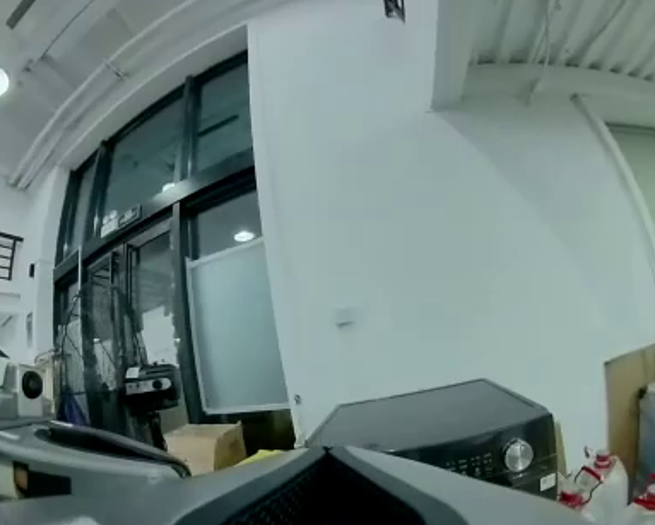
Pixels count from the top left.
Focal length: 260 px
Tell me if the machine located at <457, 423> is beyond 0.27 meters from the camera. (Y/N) Y
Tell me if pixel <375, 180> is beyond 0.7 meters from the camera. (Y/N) Y
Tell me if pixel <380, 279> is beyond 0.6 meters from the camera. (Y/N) Y
